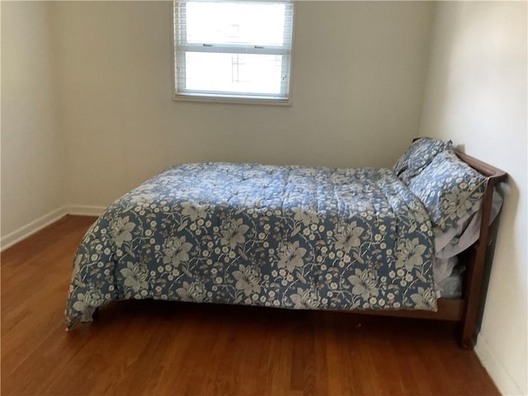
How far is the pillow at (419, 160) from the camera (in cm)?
260.4
